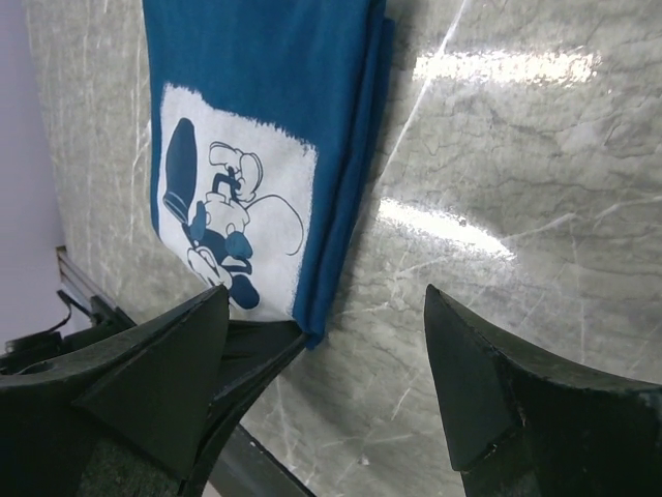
(1) the camera and the spot at <258, 59> less than 0.4 m apart? True or false?
Solution: True.
(2) how far behind the spot at <289, 313>, depth-wise, is the spot at <79, 125>?
Solution: by 0.264 m
(3) The spot at <177, 279> vs the spot at <84, 158>, which is nearer the lens?
Solution: The spot at <177, 279> is the nearer one.
(4) Calculate the distance from the spot at <289, 313> to the spot at <258, 59>.
Solution: About 0.152 m apart.
(5) The spot at <532, 235> — depth?
Solution: 0.168 m.
(6) Give the depth of the spot at <343, 393> relative to the camera.
Solution: About 0.273 m.
(7) I want to know how far the spot at <79, 125> is from the spot at <532, 235>.
Solution: Looks like 0.571 m.
